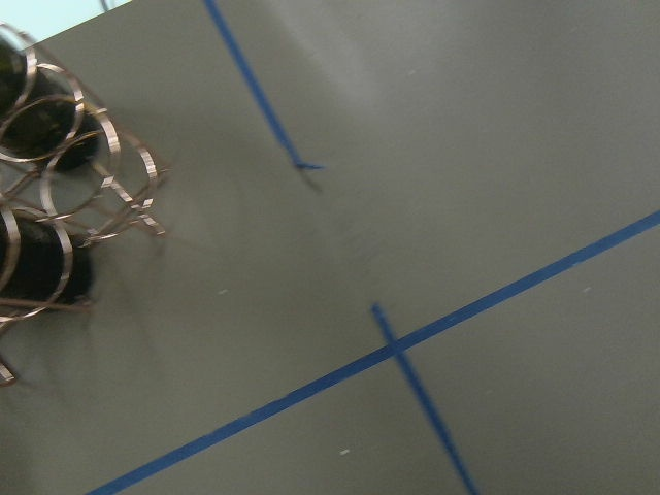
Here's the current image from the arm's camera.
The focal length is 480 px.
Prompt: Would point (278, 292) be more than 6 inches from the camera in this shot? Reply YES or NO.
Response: YES.

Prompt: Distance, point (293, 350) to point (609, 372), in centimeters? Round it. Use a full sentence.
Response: Point (293, 350) and point (609, 372) sit about 25 centimeters from each other.

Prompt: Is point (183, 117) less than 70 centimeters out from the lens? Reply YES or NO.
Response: YES.

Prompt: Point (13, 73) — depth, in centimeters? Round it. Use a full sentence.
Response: Point (13, 73) sits 33 centimeters from the camera.

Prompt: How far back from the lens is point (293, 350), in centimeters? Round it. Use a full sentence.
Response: Relative to the camera, point (293, 350) sits at a depth of 39 centimeters.

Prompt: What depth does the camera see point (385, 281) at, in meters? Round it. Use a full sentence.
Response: Point (385, 281) sits 0.40 meters from the camera.

